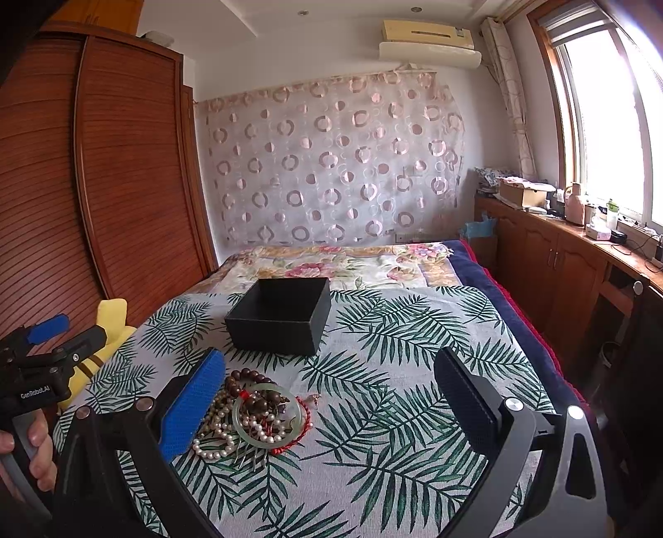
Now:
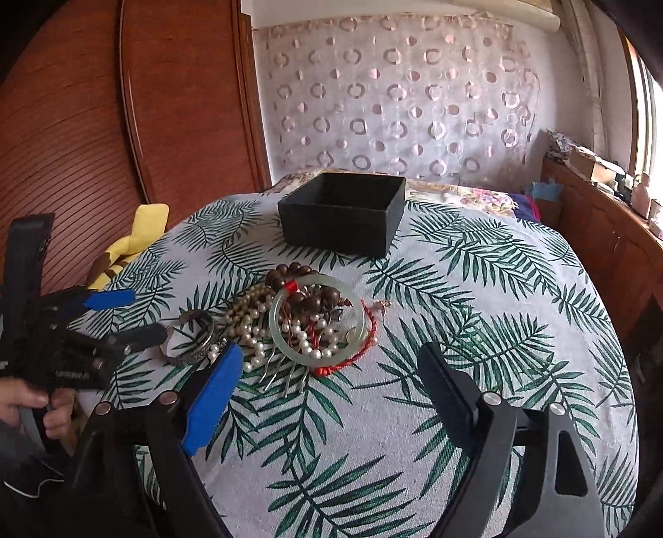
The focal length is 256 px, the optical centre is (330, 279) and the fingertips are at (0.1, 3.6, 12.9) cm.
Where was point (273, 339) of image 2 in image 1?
[238, 432]
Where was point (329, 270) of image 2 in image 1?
[272, 372]
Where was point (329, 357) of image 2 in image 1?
[280, 440]
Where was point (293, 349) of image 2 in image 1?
[253, 438]
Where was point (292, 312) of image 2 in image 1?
[248, 411]
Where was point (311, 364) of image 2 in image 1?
[268, 447]
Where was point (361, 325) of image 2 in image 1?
[298, 416]
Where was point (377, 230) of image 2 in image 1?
[304, 337]
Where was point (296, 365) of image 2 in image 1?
[258, 449]
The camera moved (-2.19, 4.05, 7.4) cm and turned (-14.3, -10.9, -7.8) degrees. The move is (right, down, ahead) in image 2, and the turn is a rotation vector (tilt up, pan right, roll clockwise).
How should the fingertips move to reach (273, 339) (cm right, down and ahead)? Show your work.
Same point in image 1: (238, 432)
Lens distortion: too large to triangulate
Depth by eye: about 17.6 cm
Right of the camera: about -4.1 cm
Down from the camera: about 4.3 cm
Offset = (right, down, depth) - fingertips = (-4.1, 4.3, 17.6) - (0.1, 3.6, 12.9) = (-4.2, 0.7, 4.7) cm
Is that point where the fingertips would close? no
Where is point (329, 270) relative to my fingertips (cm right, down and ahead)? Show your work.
Same point in image 1: (272, 372)
Lens distortion: too large to triangulate
Depth by eye: about 26.6 cm
Right of the camera = (x - centre x) * depth / focal length = (329 - 330) * 26.6 / 256 = -0.1 cm
Down from the camera = (y - centre y) * depth / focal length = (270 - 279) * 26.6 / 256 = -0.9 cm
Offset = (right, down, depth) - fingertips = (-0.1, -0.9, 26.6) - (0.1, 3.6, 12.9) = (-0.2, -4.5, 13.7) cm
Is that point where the fingertips would close? no
